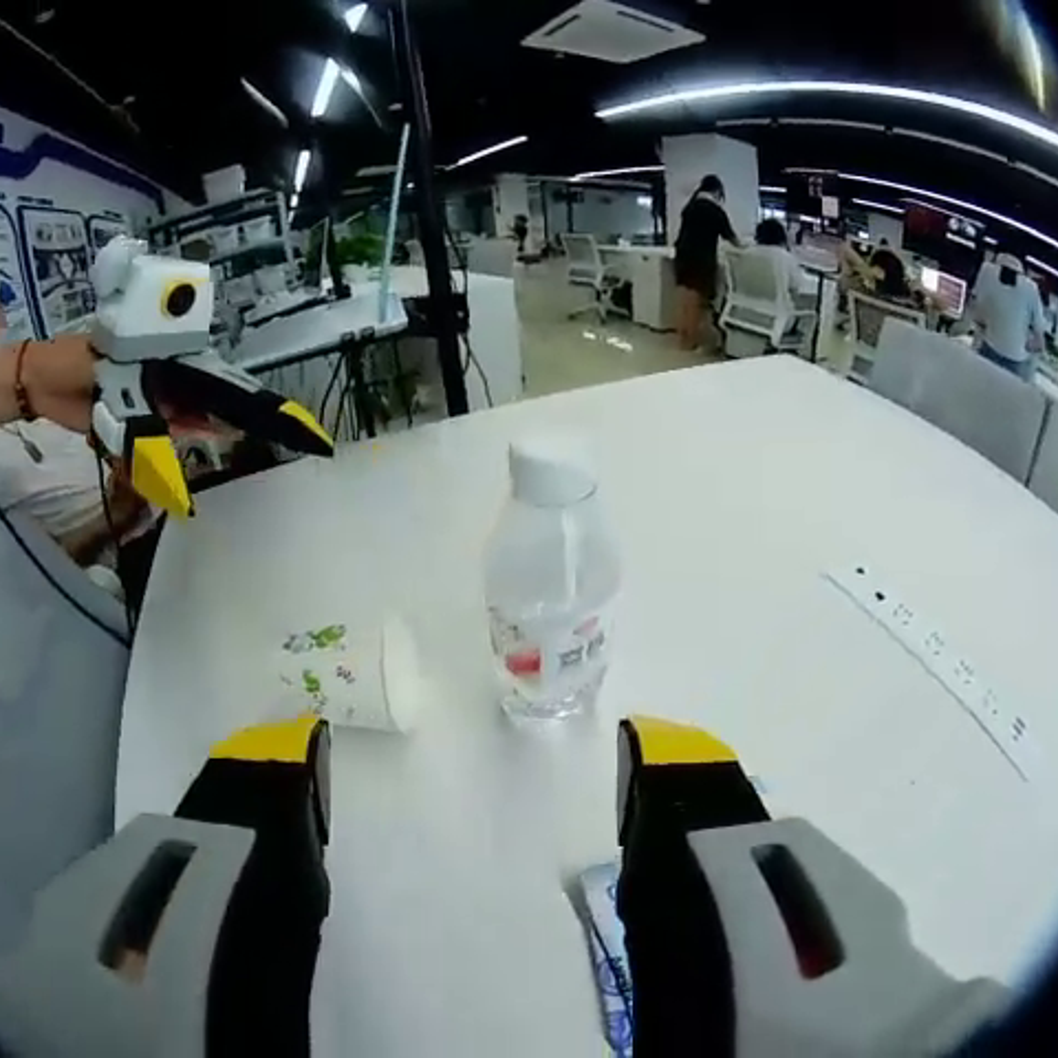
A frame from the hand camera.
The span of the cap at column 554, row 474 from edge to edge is 2.9 cm.
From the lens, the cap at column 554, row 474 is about 15.3 cm away.
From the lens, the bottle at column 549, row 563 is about 16.9 cm away.
